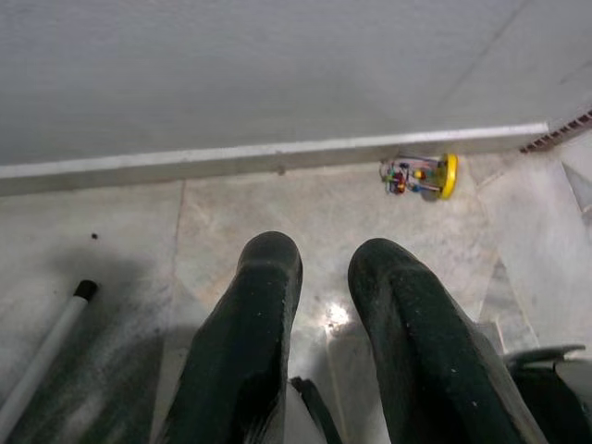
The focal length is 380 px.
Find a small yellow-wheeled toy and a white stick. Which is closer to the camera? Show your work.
Small yellow-wheeled toy: pixel (418, 175), depth ~ 72.8 cm
White stick: pixel (19, 398), depth ~ 52.8 cm
Comparison: 52.8 < 72.8
Closer: white stick
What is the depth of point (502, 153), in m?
0.778
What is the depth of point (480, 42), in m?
0.411
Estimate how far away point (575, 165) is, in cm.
79.7
